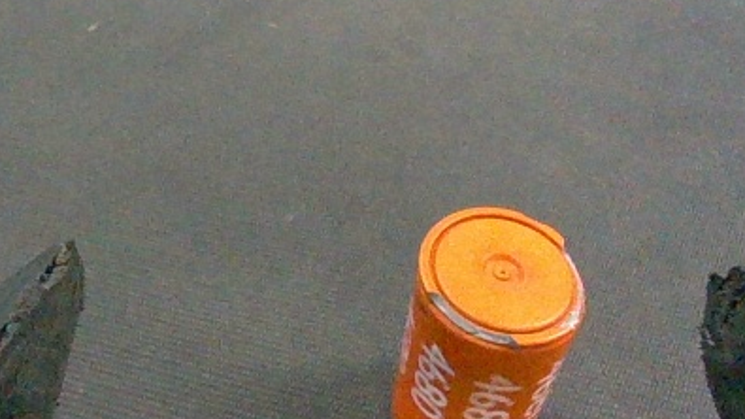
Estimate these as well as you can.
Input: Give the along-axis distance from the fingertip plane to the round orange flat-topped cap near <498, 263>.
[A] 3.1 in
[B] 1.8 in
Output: A
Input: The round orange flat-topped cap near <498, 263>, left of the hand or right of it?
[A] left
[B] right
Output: B
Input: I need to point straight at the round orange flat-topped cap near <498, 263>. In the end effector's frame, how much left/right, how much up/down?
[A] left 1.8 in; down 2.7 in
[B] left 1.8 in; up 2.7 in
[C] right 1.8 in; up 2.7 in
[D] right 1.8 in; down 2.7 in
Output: D
